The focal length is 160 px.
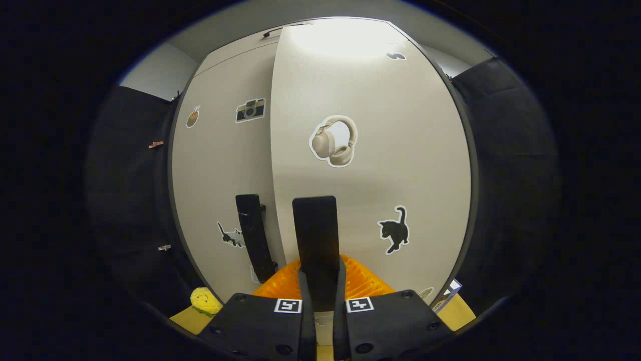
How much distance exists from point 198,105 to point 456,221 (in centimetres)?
46.5

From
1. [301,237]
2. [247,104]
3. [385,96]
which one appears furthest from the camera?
[247,104]

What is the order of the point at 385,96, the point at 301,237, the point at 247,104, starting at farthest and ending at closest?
the point at 247,104 > the point at 385,96 > the point at 301,237

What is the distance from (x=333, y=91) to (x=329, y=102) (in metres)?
0.017

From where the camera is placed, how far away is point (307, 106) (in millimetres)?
143

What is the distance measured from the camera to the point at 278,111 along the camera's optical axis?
140 millimetres

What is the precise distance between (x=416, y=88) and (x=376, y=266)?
0.814ft

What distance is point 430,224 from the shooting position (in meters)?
0.154

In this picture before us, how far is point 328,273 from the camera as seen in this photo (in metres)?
0.108

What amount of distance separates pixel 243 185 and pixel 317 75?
0.185 meters

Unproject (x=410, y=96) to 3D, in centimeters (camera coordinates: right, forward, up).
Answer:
(10.4, 13.9, 11.6)

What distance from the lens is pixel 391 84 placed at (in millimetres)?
138

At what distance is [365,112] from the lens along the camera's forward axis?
143 millimetres

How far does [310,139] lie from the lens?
146 millimetres

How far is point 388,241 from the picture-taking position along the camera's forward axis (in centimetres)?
15.5

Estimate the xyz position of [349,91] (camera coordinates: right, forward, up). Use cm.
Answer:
(2.9, 14.0, 11.1)

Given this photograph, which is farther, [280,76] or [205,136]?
[205,136]

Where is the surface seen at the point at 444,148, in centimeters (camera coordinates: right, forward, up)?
(14.6, 14.4, 4.8)

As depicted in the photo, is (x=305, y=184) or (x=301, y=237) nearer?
(x=301, y=237)

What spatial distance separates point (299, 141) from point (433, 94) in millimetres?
184

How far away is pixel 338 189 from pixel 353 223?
42mm

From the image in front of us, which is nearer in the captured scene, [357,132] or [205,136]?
[357,132]

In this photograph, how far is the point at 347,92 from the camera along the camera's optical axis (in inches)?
5.54
